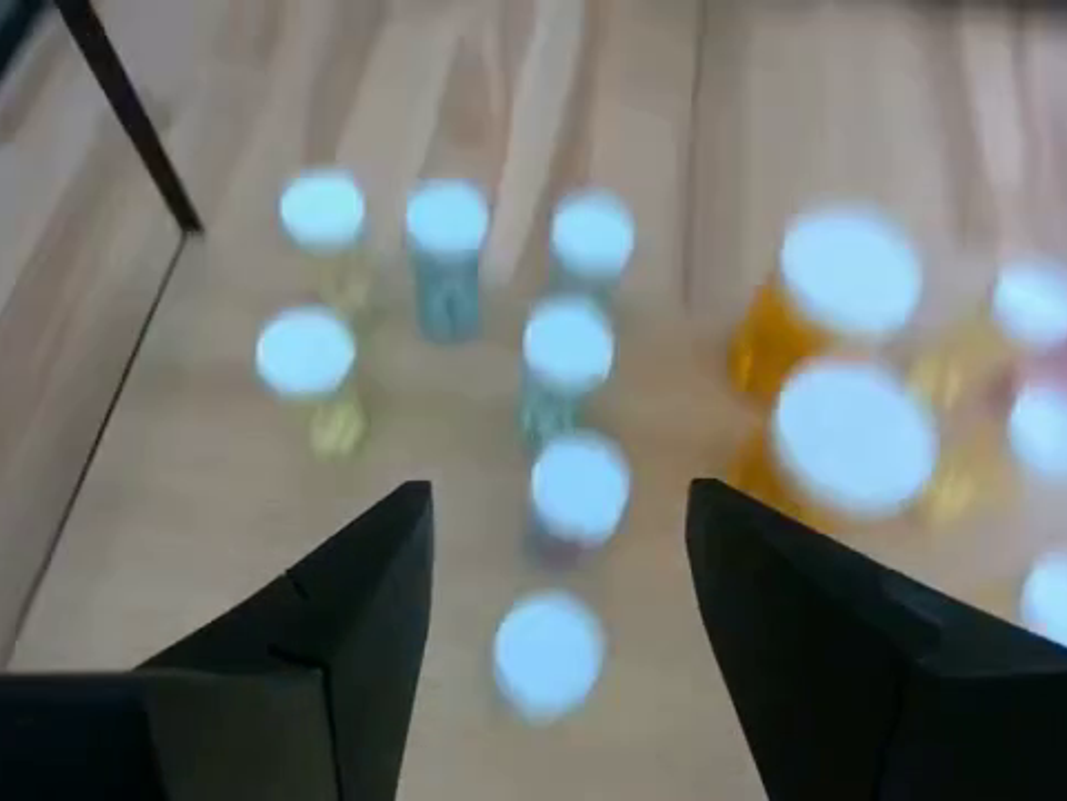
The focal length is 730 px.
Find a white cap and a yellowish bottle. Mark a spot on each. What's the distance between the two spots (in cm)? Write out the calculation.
White cap: at (856, 437), depth ≈ 19.8 cm
Yellowish bottle: at (307, 341), depth ≈ 20.8 cm
Offset across the image ≈ 15.5 cm
Depth offset = 20.8 - 19.8 = 1.0 cm
Straight-line distance = sqrt(offset across the image^2 + depth offset^2) = sqrt(15.5^2 + 1.0^2) = 15.5 cm
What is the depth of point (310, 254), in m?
0.235
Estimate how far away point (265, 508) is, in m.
0.248
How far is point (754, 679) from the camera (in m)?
0.086
